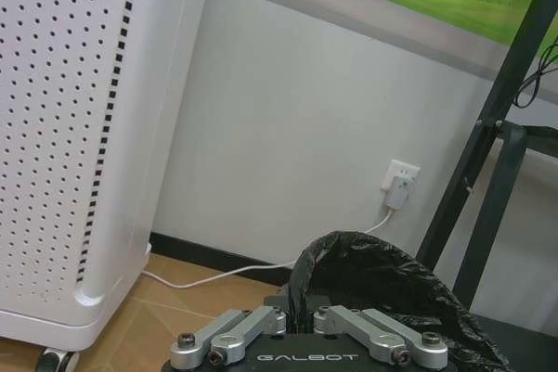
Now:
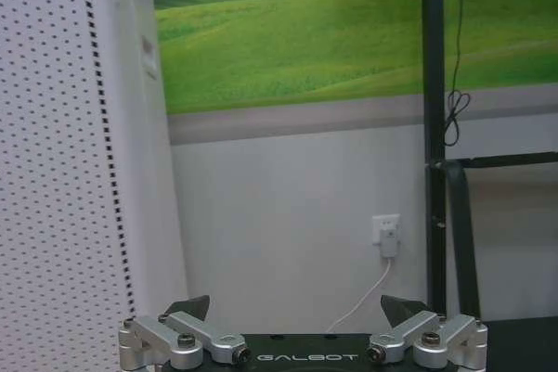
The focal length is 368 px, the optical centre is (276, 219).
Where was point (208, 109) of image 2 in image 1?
out of view
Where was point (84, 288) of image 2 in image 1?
[52, 59]
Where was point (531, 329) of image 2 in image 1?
[493, 329]
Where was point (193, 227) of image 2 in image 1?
[196, 90]
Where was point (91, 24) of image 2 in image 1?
out of view
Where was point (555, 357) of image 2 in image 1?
[513, 360]
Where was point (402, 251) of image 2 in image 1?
[405, 208]
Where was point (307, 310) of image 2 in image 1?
[284, 232]
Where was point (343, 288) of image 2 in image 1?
[331, 224]
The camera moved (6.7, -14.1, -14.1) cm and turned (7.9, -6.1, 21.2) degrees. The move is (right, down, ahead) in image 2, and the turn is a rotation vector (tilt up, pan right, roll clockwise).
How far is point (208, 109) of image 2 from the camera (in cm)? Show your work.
Same point in image 1: out of view, so can't triangulate
Estimated depth ≈ 103.9 cm
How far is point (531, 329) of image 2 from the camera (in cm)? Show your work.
Same point in image 1: (493, 329)
Lens distortion: small
Corrected for the turn = (493, 329) rotated by (-7.9, 6.1, -21.2) degrees = (598, 291)
Shift in x = 598 - 531 = 67 px
Pixels from centre = 598 - 276 = 322 px
Depth = (focal length * move right - pixels from centre * move ahead) / shift = (368 * 6.7 - 322 * (-14.1)) / 67 = (2465.6 - (-4540.2)) / 67 = 7005.8 / 67 = 104.6 cm
